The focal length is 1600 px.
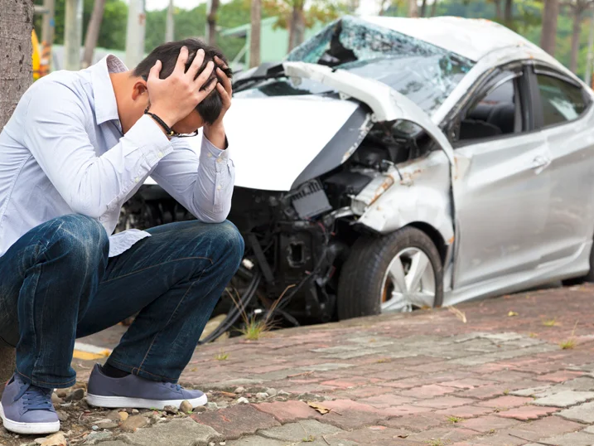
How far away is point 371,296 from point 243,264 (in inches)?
29.4

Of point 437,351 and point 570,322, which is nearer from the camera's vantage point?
point 437,351

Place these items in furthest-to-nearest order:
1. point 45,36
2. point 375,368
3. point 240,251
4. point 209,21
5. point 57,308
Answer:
point 45,36
point 209,21
point 375,368
point 240,251
point 57,308

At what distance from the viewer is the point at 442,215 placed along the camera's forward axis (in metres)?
9.58

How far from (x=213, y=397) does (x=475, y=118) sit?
4985 mm

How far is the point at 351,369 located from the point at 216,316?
305 centimetres

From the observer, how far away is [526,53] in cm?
1112

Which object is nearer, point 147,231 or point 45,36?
point 147,231

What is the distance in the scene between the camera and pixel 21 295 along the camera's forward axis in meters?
4.69

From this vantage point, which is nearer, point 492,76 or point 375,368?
point 375,368

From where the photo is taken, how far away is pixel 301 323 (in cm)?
972

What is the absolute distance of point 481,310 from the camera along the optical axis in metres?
10.2

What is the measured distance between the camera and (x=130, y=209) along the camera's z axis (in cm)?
926

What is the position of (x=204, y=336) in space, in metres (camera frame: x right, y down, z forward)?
(-0.52, 0.64, 9.02)

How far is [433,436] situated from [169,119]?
1467 mm

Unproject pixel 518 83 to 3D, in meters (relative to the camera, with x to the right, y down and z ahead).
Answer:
(1.52, -0.96, 10.94)

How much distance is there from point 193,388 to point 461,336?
9.44 ft

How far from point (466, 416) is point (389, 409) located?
290mm

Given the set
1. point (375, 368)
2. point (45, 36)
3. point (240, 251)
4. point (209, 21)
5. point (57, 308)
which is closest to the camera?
point (57, 308)

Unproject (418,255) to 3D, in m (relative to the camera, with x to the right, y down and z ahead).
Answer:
(0.71, 0.19, 9.34)

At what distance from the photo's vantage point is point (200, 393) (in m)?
5.68

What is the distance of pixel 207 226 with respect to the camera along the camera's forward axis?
18.2 feet

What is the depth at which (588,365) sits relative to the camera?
761 cm
